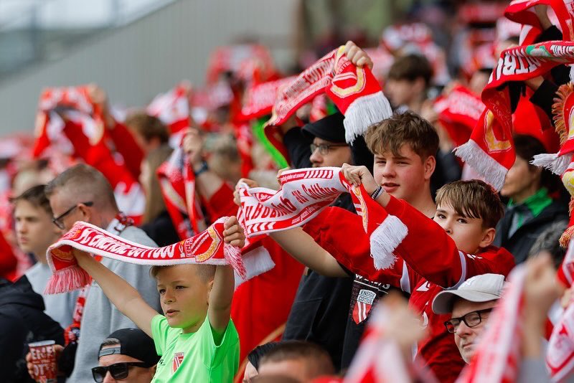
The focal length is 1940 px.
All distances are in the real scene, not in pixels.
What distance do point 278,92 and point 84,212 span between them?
1.37 m

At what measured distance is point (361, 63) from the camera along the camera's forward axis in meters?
9.16

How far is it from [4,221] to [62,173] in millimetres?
7546

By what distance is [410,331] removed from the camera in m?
4.18

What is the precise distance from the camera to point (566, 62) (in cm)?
798

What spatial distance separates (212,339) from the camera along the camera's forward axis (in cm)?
760

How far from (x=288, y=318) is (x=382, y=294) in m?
1.19

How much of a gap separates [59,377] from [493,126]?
8.55ft

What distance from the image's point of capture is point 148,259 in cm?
800

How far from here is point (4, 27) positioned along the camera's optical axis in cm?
3253

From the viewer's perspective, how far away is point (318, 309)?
29.7 feet

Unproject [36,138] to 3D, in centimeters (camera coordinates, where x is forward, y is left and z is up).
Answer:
(1683, 217, 46)

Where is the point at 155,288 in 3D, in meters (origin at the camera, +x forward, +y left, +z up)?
(9.64, 0.65, -0.48)

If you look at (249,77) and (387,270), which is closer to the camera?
(387,270)

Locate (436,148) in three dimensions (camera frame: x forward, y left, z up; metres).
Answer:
(8.49, -0.65, 0.19)

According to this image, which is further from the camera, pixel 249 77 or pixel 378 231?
pixel 249 77

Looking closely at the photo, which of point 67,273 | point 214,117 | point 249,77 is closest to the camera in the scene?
point 67,273

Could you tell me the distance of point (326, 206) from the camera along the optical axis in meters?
8.10

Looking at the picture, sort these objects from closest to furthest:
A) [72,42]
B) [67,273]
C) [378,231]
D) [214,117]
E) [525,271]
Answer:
[525,271] < [378,231] < [67,273] < [214,117] < [72,42]

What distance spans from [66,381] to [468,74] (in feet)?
32.2

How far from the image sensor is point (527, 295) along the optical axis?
15.0ft

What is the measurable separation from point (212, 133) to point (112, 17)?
15.6m

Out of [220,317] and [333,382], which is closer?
[333,382]
